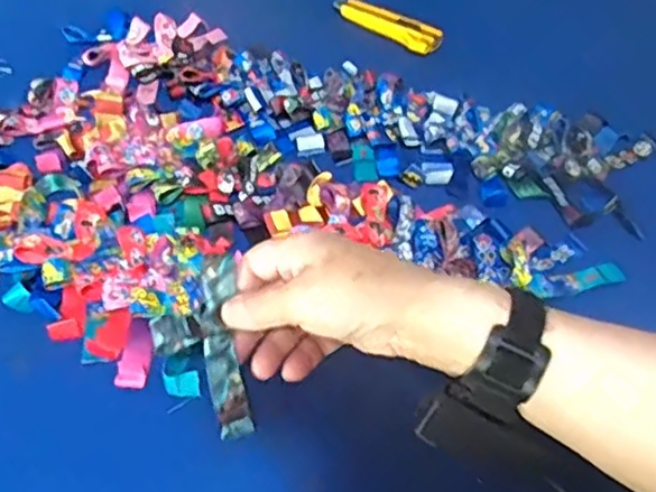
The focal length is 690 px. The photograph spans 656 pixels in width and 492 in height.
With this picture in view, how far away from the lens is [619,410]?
14.77 inches

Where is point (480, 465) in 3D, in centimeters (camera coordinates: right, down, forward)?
(8.7, 12.5, 39.6)

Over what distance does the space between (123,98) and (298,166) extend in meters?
0.194

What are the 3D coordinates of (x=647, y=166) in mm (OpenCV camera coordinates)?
(289, -72, 628)

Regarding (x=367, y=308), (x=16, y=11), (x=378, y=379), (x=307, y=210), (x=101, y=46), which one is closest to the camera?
(x=367, y=308)

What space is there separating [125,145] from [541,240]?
38.3cm

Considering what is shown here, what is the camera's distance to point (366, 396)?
0.452 meters

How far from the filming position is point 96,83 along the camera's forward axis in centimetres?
72.2

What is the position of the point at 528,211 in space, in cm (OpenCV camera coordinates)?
(17.5, -3.0, 60.3)

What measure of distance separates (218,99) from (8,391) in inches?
13.59

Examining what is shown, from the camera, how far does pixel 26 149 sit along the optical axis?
26.33 inches

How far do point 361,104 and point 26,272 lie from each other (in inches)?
13.82

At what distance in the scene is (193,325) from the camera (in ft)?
1.404

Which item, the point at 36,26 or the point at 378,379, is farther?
the point at 36,26

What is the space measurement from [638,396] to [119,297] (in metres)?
0.355

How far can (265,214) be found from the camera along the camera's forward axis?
0.583m

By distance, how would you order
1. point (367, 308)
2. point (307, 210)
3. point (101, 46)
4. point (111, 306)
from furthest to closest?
point (101, 46)
point (307, 210)
point (111, 306)
point (367, 308)

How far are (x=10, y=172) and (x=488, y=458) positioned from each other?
0.469 m

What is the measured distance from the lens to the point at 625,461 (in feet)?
1.279

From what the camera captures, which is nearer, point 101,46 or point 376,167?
point 376,167

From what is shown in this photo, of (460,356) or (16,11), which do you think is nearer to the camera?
(460,356)

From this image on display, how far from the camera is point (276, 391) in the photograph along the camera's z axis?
47.4 cm

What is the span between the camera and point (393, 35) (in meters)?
0.771
